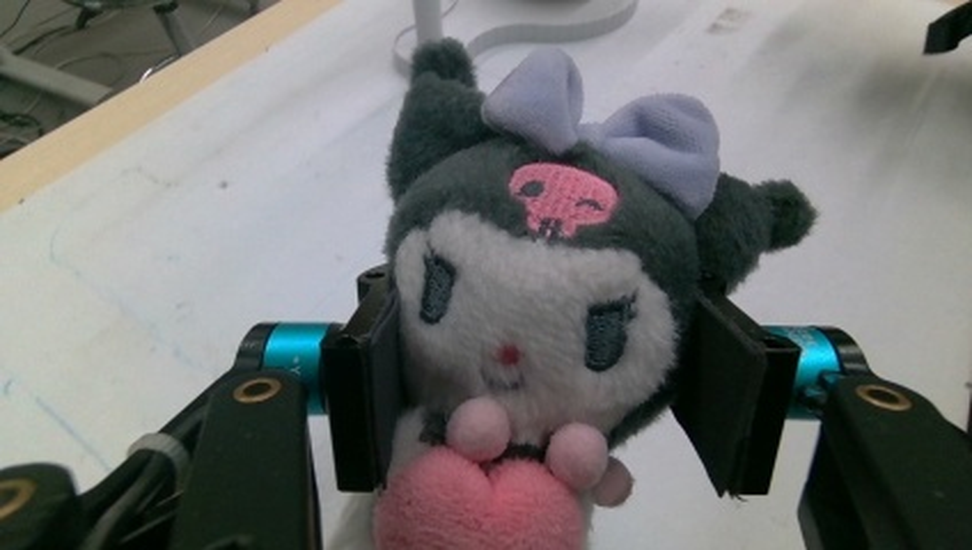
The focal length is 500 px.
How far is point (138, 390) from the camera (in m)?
0.239
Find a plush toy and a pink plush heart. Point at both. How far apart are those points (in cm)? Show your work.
Plush toy: pixel (569, 221), depth ≈ 7.8 cm
Pink plush heart: pixel (450, 507), depth ≈ 6.9 cm
Difference in the image plane ≈ 4.4 cm
Depth difference = 7.8 − 6.9 = 0.9 cm
Total distance = √(difference in the image plane² + depth difference²) = √(4.4² + 0.9²) = 4.5 cm
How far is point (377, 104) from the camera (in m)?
0.359
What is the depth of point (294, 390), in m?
0.066
